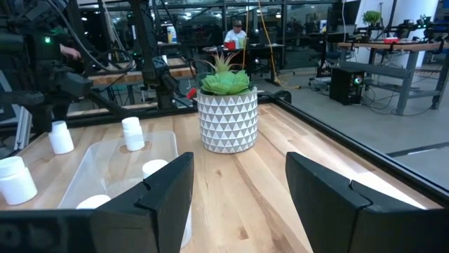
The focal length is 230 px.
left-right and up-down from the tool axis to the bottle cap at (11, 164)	left: 34.5 cm / down: 12.6 cm
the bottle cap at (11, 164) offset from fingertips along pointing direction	21.6 cm
